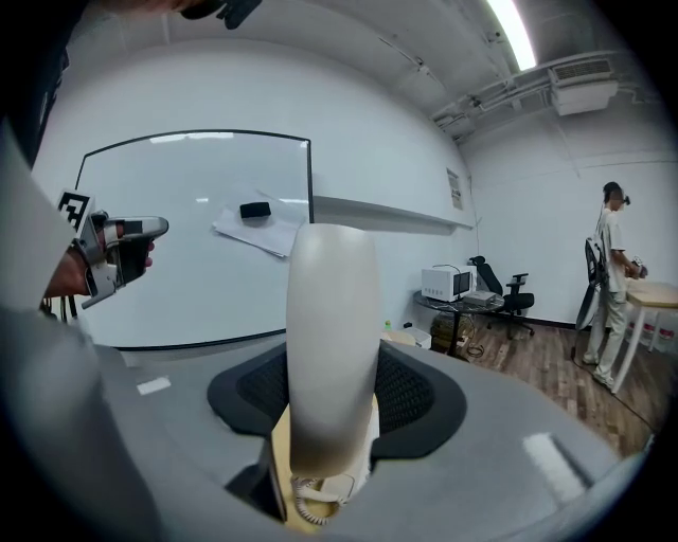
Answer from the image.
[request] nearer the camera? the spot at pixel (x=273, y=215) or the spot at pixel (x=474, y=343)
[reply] The spot at pixel (x=273, y=215) is in front.
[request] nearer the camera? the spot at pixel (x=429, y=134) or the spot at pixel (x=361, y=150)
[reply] The spot at pixel (x=361, y=150) is in front.
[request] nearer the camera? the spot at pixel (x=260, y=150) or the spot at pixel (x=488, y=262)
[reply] The spot at pixel (x=260, y=150) is in front.
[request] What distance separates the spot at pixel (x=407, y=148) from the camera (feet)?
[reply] 4.3 feet or so.
